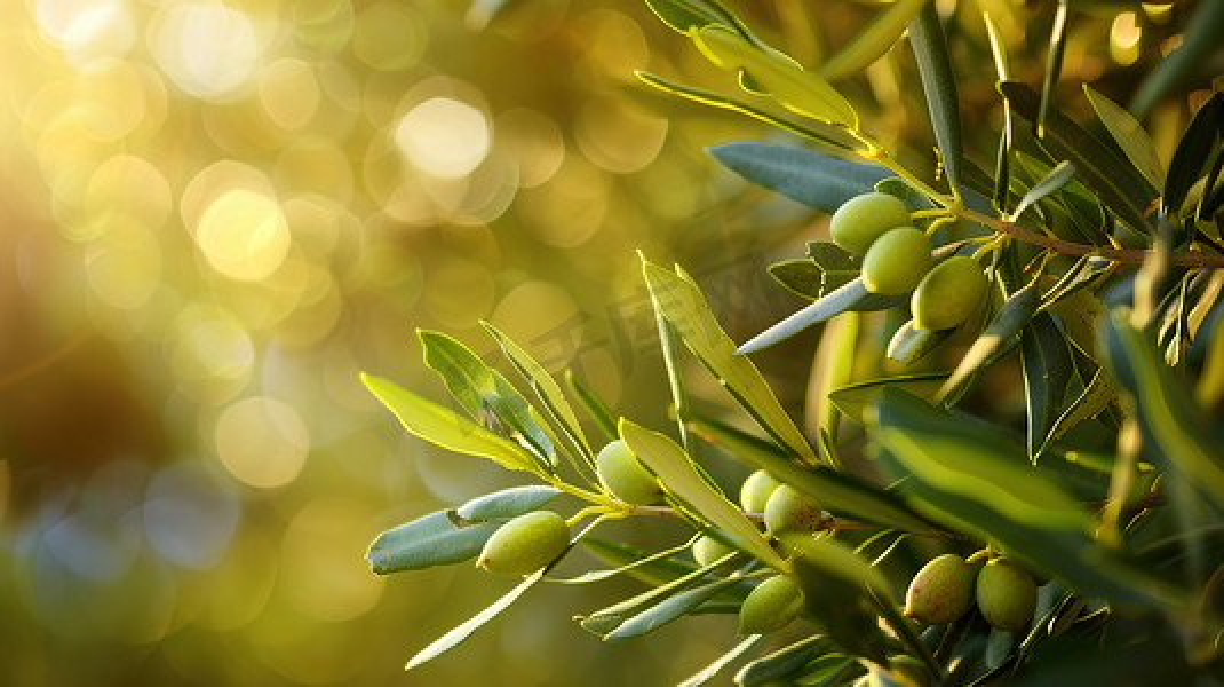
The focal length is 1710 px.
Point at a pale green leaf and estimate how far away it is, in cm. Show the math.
Pixel: (721, 356)
Edges: (644, 259), (811, 461)
Size in the image = sqrt((811 - 644)^2 + (461 - 259)^2) = 262 px
Physical size ≈ 5.4 cm
Distance = focal length * physical size / size in the image = 1710 * 5.4 / 262 = 35.2 cm
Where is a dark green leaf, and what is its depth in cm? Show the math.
Pixel: (815, 479)
Edges: (694, 424), (932, 530)
Size in the image = sqrt((932 - 694)^2 + (530 - 424)^2) = 261 px
Physical size ≈ 4.7 cm
Distance = focal length * physical size / size in the image = 1710 * 4.7 / 261 = 30.8 cm
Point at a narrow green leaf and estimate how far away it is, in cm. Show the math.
Pixel: (1005, 502)
Edges: (877, 415), (1179, 605)
Size in the image = sqrt((1179 - 877)^2 + (605 - 415)^2) = 357 px
Physical size ≈ 5.7 cm
Distance = focal length * physical size / size in the image = 1710 * 5.7 / 357 = 27.3 cm
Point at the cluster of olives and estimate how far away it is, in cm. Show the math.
Pixel: (907, 262)
Edges: (840, 207), (971, 314)
Size in the image = sqrt((971 - 840)^2 + (314 - 207)^2) = 169 px
Physical size ≈ 3.3 cm
Distance = focal length * physical size / size in the image = 1710 * 3.3 / 169 = 33.4 cm
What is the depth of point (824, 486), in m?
0.307
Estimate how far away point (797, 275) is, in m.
0.376
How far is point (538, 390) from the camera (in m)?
0.379
